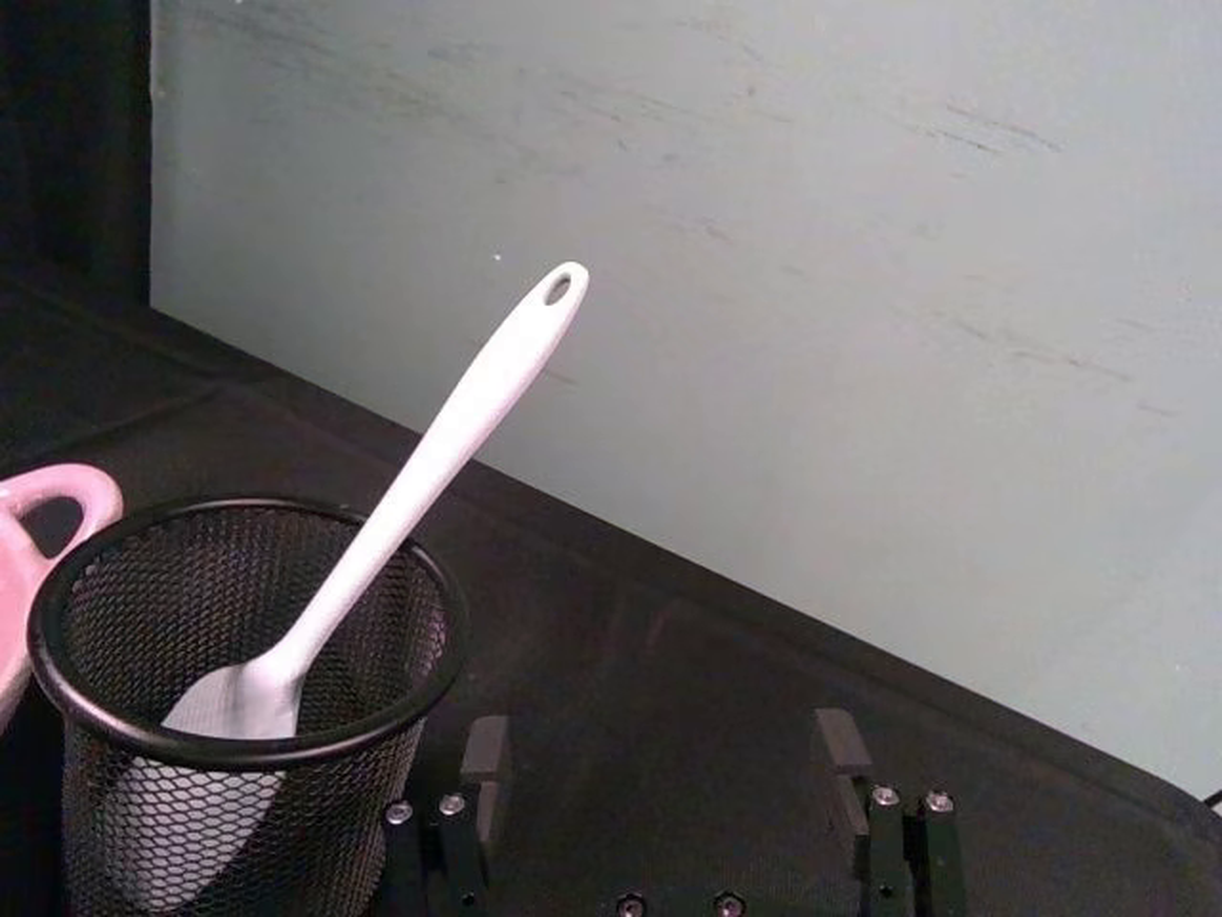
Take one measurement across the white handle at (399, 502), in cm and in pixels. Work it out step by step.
True size ≈ 13.5 cm
Edge pixels: (273, 663), (583, 268)
Apparent size = √((583 − 273)² + (663 − 268)²) = 502 px
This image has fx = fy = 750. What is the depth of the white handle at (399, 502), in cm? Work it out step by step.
Distance from the camera = focal length × true size ÷ apparent size = 750 × 13.5 ÷ 502 = 20.2 cm
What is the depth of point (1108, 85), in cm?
54.7
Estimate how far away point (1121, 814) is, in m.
0.358
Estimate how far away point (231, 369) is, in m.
0.455
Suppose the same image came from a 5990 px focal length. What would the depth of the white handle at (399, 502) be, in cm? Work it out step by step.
Distance from the camera = focal length × true size ÷ apparent size = 5990 × 13.5 ÷ 502 = 161.1 cm
